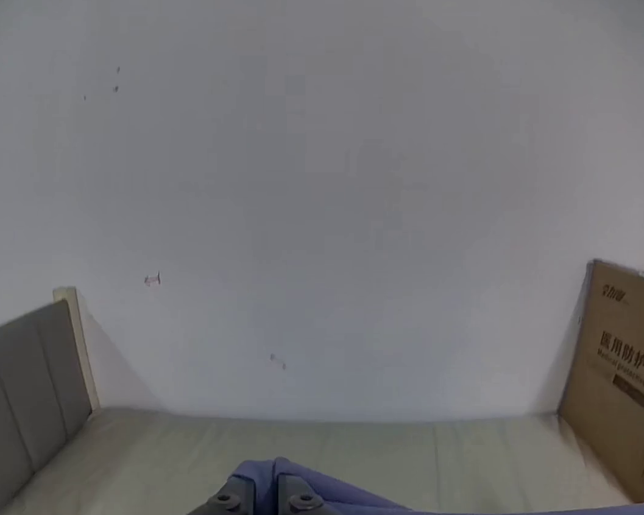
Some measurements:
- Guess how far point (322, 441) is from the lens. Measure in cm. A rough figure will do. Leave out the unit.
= 77
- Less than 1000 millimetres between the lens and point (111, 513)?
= yes
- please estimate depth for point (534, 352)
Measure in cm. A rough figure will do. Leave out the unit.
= 89
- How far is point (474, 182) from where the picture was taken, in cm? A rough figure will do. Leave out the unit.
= 83
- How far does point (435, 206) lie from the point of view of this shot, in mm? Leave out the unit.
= 837
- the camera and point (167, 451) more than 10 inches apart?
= yes
